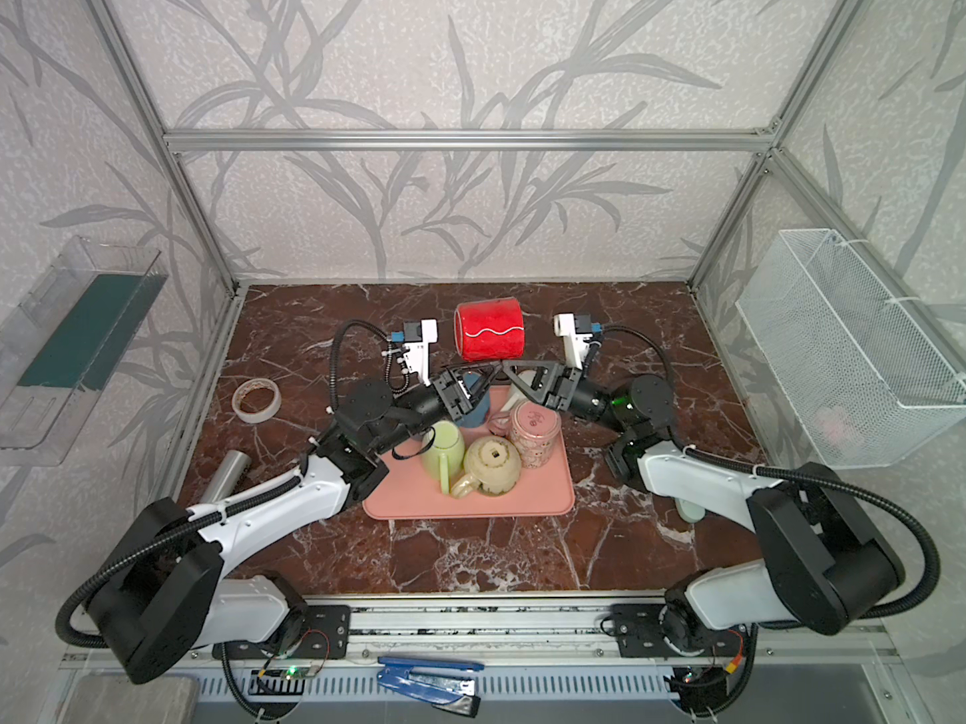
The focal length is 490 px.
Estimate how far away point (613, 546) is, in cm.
84.5
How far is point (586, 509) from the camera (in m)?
0.879
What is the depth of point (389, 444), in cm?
64.6
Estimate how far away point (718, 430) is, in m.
0.985
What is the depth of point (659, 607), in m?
0.770
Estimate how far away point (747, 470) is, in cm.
51.9
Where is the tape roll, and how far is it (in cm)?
(266, 414), 98.4 cm
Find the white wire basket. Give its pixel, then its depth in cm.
(857, 373), 65.1 cm
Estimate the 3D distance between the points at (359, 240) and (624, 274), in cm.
68.9
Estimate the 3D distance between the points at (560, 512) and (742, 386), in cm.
55.4
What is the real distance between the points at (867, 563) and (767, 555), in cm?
7.9
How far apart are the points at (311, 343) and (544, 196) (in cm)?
62.8
